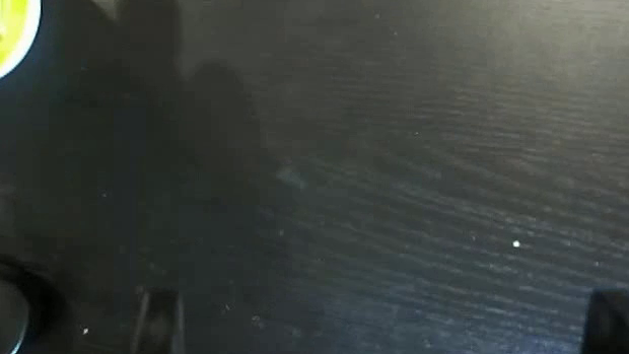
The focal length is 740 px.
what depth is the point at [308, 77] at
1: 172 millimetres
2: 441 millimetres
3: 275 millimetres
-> 2
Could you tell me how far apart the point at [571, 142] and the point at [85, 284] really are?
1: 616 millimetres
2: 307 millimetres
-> 2
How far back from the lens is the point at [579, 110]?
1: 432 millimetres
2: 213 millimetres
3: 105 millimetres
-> 1
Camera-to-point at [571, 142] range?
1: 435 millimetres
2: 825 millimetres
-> 1
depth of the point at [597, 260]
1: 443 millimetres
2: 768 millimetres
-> 1
